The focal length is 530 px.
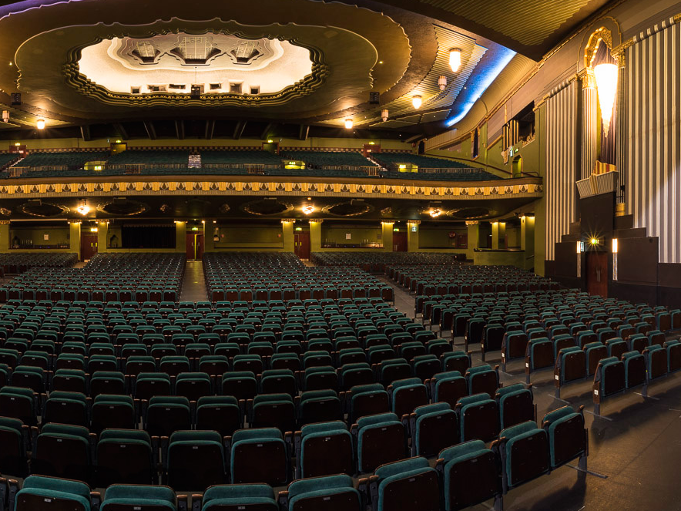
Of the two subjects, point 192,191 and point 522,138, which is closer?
point 192,191

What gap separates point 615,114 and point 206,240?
17550mm

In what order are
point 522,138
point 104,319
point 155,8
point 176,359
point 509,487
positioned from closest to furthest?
point 509,487, point 176,359, point 104,319, point 155,8, point 522,138

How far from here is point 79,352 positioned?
18.6 feet

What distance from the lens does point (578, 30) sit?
744 inches

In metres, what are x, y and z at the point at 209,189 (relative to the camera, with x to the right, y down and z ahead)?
(-5.48, -2.67, 20.84)

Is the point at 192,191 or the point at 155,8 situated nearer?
the point at 155,8

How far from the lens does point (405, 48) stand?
18421 mm

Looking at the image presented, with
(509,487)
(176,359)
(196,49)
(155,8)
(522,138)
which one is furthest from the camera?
(522,138)

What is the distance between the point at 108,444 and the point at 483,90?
24490 mm

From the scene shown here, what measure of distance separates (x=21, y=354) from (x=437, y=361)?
15.3 ft

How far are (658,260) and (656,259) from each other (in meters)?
0.03

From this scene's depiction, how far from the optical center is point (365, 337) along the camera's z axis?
23.6 ft

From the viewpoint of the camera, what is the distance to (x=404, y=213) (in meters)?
26.2

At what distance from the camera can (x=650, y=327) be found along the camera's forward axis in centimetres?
959

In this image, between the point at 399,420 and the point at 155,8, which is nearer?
the point at 399,420

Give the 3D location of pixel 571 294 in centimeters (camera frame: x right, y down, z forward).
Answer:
(523, 93, 1521)

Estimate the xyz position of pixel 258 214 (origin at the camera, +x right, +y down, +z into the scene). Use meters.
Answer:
(-4.22, -1.97, 25.20)

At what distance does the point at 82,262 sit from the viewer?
24.0 metres

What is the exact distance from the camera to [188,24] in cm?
1524

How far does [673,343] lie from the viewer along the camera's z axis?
817 centimetres

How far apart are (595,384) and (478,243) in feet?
77.0

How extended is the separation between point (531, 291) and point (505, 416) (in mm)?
12388
